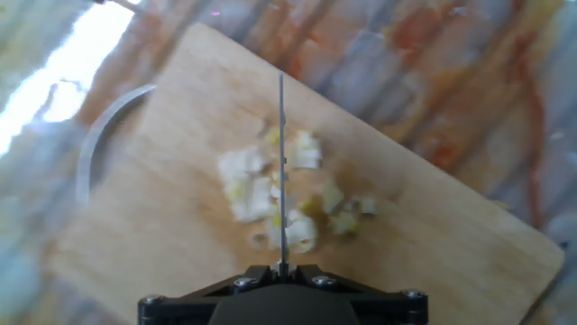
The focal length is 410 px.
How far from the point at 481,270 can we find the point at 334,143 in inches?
5.61

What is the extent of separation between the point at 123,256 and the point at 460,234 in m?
0.256

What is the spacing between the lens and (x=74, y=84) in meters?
0.330

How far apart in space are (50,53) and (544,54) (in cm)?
38.5

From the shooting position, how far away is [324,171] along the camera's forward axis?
0.304 meters

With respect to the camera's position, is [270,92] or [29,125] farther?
[29,125]

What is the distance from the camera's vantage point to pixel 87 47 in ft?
1.076

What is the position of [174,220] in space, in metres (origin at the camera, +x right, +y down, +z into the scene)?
(-0.089, 0.047, 0.312)

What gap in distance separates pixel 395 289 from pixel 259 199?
0.398 ft

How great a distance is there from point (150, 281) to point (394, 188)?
0.200 m

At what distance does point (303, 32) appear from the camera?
31.8 cm

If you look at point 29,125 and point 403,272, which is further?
point 29,125

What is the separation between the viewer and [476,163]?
0.314 meters

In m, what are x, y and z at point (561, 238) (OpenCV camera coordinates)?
(0.206, 0.061, 0.312)

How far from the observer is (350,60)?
31.7cm

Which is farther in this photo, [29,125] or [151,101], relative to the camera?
[29,125]

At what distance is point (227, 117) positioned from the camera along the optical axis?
0.307m

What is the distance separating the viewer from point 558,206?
1.021ft

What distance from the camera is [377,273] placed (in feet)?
1.000

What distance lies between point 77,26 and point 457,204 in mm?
326

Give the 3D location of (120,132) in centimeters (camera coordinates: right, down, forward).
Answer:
(-13.7, -2.1, 32.8)
